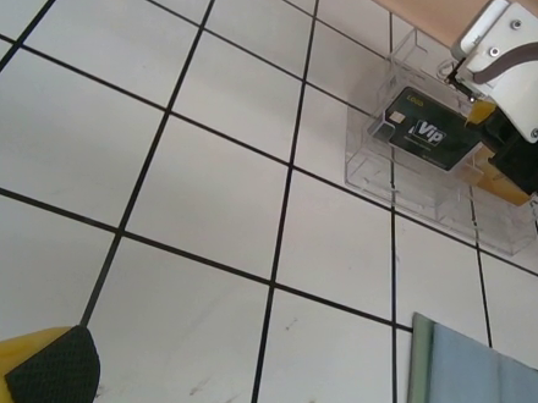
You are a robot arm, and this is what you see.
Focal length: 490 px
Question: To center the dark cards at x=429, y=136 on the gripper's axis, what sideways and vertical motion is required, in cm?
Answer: 8.6 right, then 7.8 down

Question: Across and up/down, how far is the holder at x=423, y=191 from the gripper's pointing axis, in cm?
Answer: 8.9 right, then 13.8 down

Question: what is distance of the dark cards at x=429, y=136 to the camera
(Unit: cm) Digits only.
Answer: 40.3

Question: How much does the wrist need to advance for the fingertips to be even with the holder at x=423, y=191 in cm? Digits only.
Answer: 32.3

